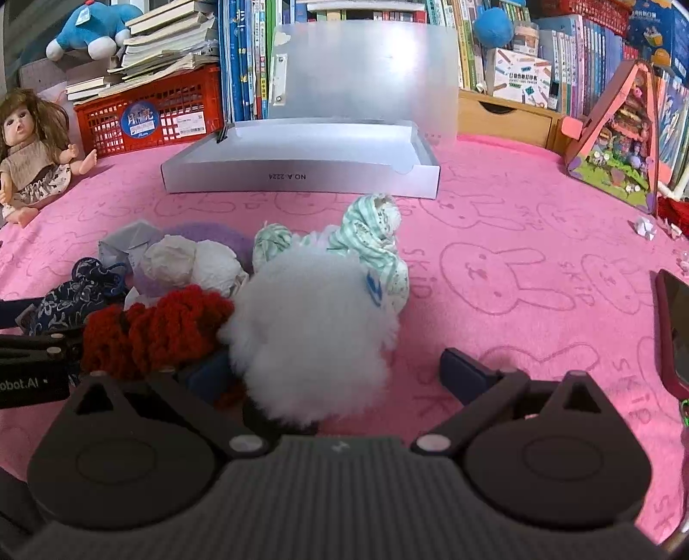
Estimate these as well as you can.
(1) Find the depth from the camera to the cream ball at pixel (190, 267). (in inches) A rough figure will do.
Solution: approx. 6 in
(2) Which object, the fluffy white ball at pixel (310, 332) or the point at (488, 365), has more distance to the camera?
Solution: the point at (488, 365)
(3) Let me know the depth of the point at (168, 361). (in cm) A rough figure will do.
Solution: approx. 11 cm
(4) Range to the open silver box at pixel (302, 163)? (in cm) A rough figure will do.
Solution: approx. 30 cm
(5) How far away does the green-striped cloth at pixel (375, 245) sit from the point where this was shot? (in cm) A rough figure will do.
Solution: approx. 16 cm
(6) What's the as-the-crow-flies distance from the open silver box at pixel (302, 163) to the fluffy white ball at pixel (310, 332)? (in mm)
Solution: approx. 228 mm
